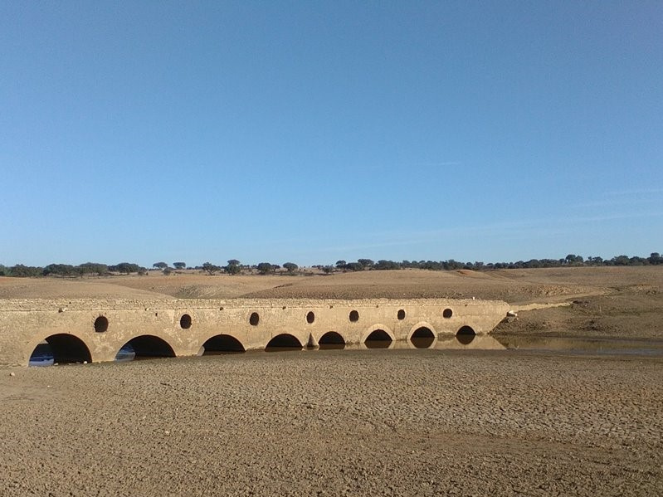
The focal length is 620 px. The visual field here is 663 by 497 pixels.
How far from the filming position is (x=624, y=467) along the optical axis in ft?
37.5

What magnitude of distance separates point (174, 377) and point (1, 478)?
38.8 ft

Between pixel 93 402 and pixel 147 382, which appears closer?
pixel 93 402

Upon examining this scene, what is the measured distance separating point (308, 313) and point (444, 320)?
39.6 ft

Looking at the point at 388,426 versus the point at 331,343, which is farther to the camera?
the point at 331,343

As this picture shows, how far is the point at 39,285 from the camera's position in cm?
5322

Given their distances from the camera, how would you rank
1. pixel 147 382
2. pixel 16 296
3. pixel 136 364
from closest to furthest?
pixel 147 382 < pixel 136 364 < pixel 16 296

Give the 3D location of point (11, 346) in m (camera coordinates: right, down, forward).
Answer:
(-12.76, 3.90, 24.80)

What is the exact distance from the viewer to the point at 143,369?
80.9 ft

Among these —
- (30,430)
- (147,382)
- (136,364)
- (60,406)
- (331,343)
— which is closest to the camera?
(30,430)

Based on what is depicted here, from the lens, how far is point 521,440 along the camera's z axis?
13445mm

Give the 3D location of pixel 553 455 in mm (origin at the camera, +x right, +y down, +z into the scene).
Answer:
(4386, 4075, 12273)

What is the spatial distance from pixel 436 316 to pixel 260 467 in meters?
33.5

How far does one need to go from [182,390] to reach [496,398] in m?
9.62

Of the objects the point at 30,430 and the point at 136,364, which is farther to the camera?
the point at 136,364

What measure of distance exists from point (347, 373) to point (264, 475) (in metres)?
12.6

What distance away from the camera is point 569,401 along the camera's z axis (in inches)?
707

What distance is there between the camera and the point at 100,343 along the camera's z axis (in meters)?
27.7

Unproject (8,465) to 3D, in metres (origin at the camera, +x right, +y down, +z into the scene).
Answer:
(-6.01, 4.03, 11.59)

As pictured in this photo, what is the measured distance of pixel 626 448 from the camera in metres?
12.7

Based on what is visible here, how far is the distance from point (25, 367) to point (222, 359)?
27.4 feet

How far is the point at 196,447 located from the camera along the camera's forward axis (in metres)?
12.9

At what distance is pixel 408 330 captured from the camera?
4200 cm
